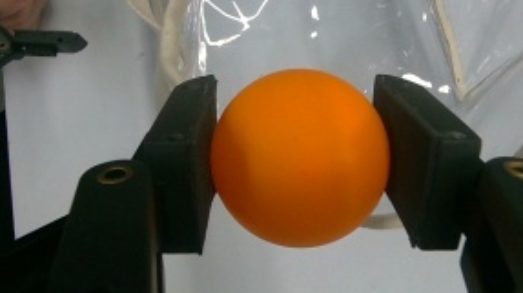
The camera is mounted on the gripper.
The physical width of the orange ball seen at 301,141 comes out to 1.7 inches.
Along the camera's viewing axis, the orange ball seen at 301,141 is 3.5 inches out.
